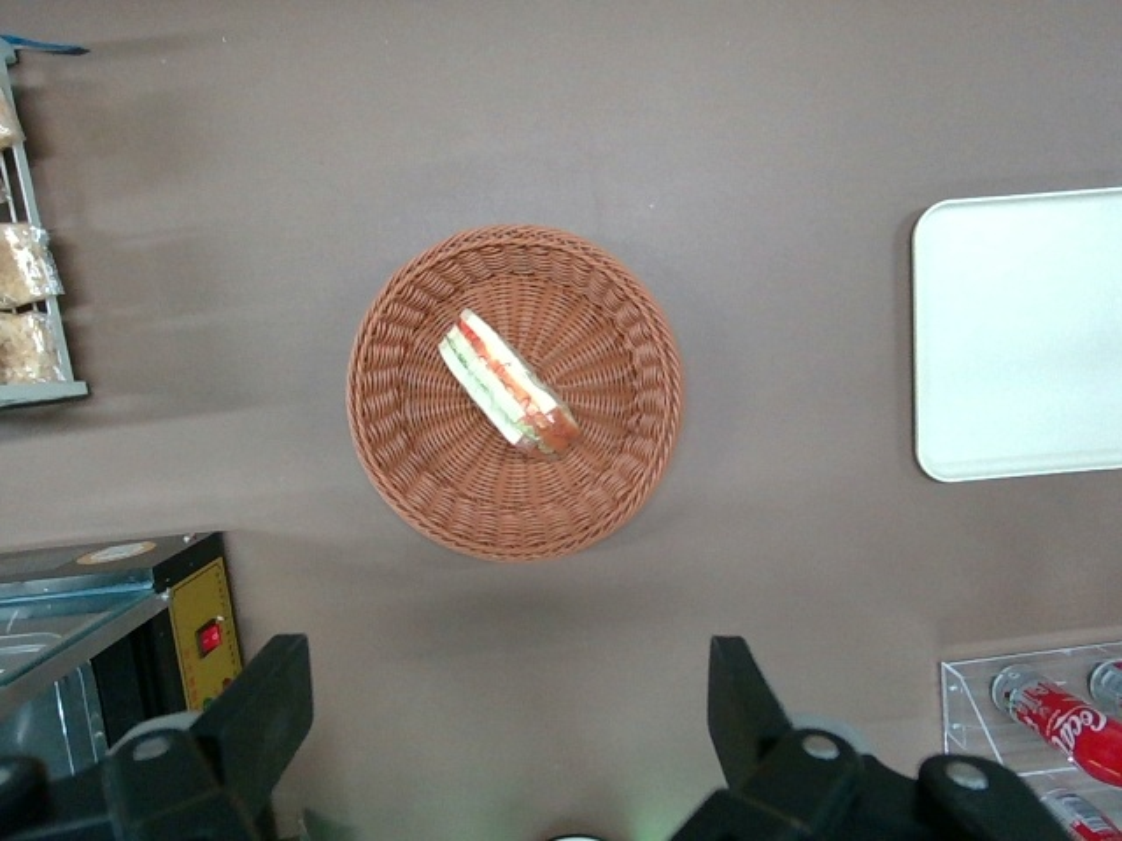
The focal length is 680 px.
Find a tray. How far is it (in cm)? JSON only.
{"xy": [1028, 335], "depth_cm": 64.4}
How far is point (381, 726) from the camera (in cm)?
68.1
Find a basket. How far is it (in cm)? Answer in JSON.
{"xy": [393, 438], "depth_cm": 62.4}
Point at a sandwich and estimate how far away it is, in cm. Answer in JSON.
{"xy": [509, 386], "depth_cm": 54.1}
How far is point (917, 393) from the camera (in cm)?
64.9
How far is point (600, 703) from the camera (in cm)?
68.2
